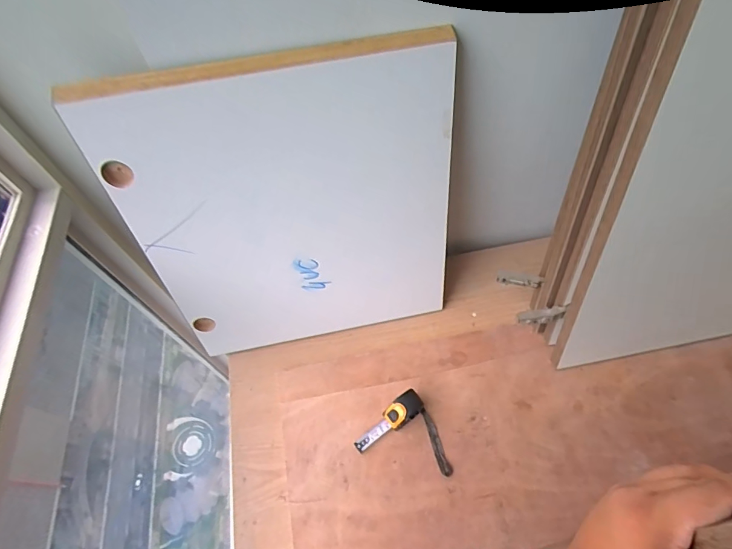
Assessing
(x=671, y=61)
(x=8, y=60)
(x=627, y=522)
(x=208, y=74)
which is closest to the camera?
(x=627, y=522)

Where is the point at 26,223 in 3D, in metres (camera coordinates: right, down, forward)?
(-0.423, -0.064, 0.524)

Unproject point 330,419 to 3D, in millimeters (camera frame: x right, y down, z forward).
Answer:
(-57, 236, 685)

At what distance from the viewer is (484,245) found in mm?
813

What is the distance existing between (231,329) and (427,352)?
1.113 ft

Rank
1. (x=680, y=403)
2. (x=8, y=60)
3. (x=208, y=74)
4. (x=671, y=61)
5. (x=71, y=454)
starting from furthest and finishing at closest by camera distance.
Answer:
(x=680, y=403) > (x=71, y=454) > (x=8, y=60) > (x=208, y=74) > (x=671, y=61)

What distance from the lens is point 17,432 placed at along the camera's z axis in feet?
1.475

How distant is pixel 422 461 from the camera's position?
64.1cm

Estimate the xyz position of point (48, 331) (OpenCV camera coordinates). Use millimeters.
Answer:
(-384, 69, 507)

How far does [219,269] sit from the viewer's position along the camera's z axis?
636 mm

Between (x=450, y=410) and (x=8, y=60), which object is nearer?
(x=8, y=60)

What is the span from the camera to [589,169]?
505mm

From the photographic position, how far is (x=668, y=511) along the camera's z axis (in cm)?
24.0

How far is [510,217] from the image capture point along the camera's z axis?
0.770 m

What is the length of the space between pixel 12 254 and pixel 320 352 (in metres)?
0.443

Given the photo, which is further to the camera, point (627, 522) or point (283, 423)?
point (283, 423)

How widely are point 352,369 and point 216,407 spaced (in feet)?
1.610

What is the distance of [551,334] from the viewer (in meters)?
0.716

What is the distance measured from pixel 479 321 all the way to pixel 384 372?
0.200 m

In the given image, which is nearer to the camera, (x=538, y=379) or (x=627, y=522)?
(x=627, y=522)

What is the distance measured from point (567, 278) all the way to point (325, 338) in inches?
16.25

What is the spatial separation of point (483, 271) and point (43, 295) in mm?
700

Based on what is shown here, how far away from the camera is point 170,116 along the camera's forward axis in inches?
18.16
